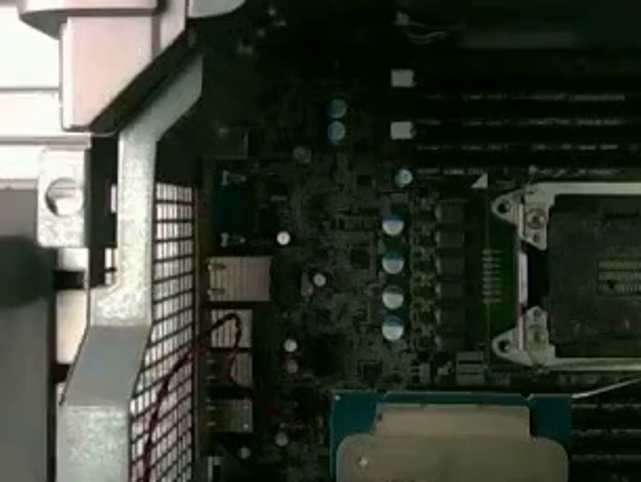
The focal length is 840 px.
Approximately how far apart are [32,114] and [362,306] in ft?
0.548

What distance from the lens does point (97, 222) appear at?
21.1cm

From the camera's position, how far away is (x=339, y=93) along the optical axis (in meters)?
0.337

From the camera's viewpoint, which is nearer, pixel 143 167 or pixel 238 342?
pixel 143 167

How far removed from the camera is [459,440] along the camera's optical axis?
0.153 metres

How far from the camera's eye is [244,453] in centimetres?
33.4

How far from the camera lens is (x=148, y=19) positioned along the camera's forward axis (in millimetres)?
194

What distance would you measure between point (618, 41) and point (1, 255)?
0.258 meters

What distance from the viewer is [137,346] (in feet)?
0.671

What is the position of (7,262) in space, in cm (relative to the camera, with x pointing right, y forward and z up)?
(-12.6, 35.0, -0.8)

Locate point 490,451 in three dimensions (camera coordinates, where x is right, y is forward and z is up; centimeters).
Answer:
(3.1, 15.2, -3.8)

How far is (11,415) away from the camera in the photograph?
371 mm

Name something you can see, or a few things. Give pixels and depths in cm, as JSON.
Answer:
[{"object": "open socket", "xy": [612, 276], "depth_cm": 32.7}]

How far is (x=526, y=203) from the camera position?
32.9cm

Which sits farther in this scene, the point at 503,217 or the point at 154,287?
the point at 503,217

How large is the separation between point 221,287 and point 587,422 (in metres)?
0.154

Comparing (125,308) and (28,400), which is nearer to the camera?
(125,308)

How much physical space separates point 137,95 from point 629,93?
0.683ft
